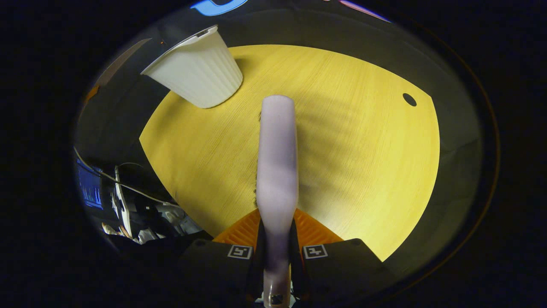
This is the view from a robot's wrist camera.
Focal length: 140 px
In this image, the depth of the spot at pixel x=247, y=160 is roughly 21cm.
The distance from the camera to the spot at pixel x=374, y=133 is 19cm.
As far as I can tell, the spot at pixel x=340, y=136 is 19cm from the camera.
Comparing the spot at pixel x=236, y=125 and the spot at pixel x=311, y=213, the more distant object is the spot at pixel x=236, y=125.
The distance between the lens and the spot at pixel x=361, y=128 is 19cm.
A string stretched from the spot at pixel x=361, y=128 to the spot at pixel x=236, y=125 would measure 21cm.
The range from the camera to the spot at pixel x=372, y=102 is 19cm.
